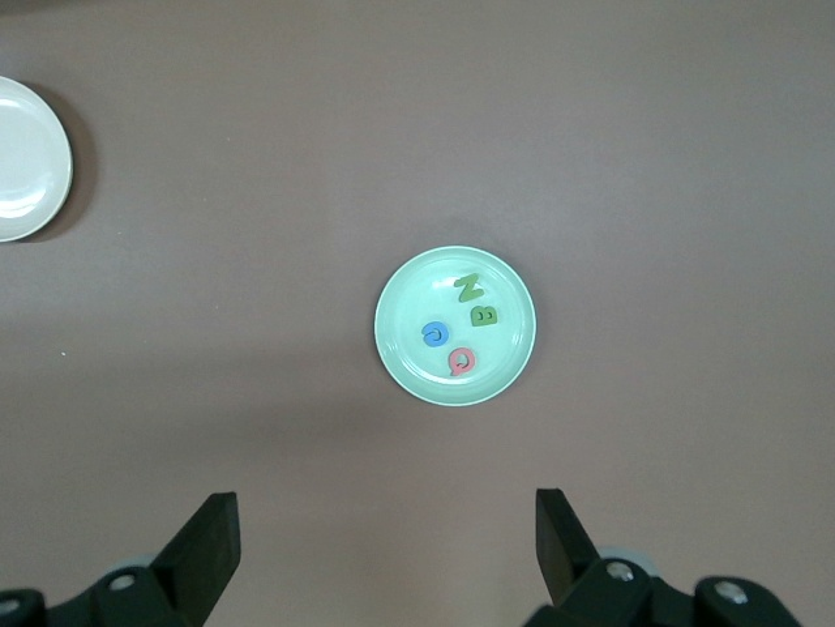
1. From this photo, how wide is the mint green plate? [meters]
roughly 0.197 meters
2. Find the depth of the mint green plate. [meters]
Looks like 0.640 meters.
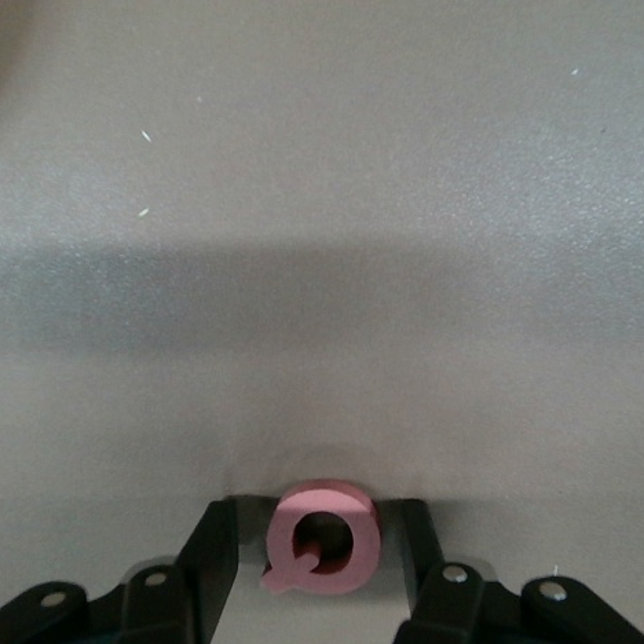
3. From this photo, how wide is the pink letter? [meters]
roughly 0.032 meters
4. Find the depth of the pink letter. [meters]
Looks like 0.151 meters.
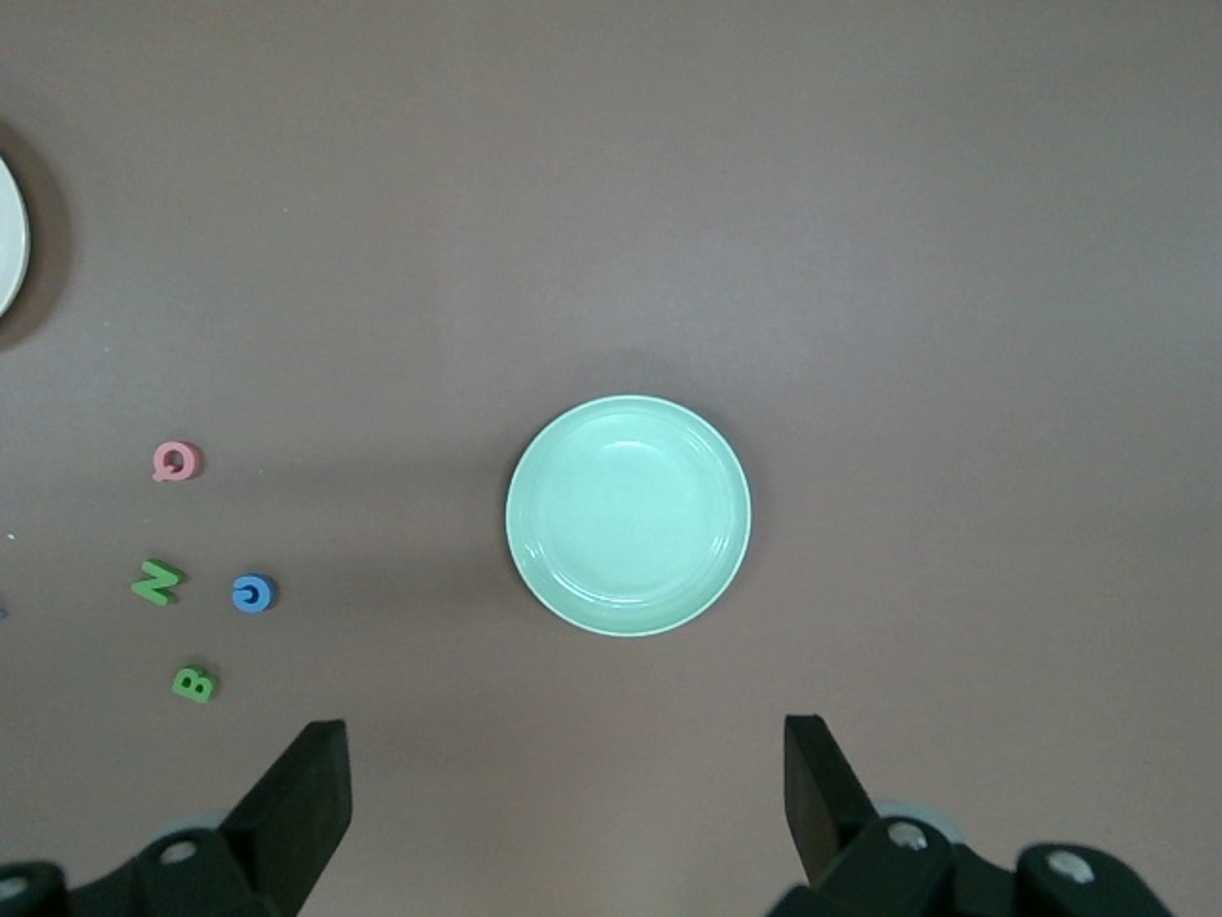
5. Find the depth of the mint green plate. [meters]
Looks like 0.615 meters.
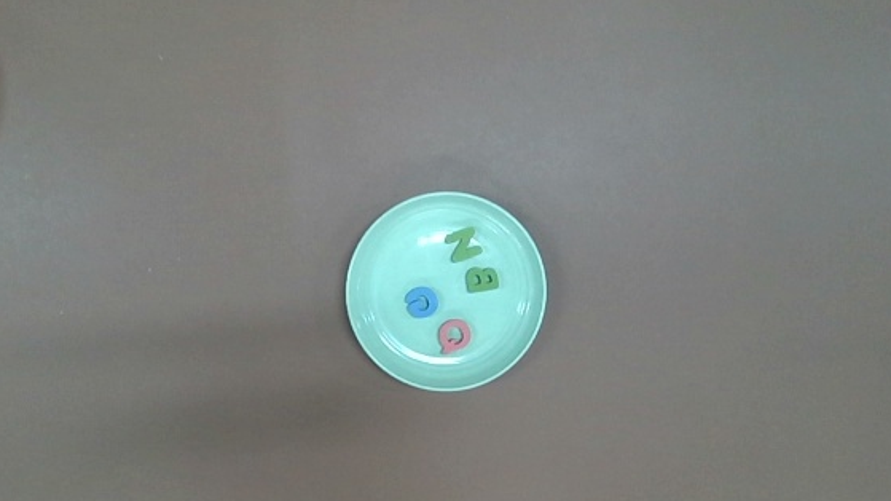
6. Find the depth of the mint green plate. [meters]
Looks like 0.628 meters.
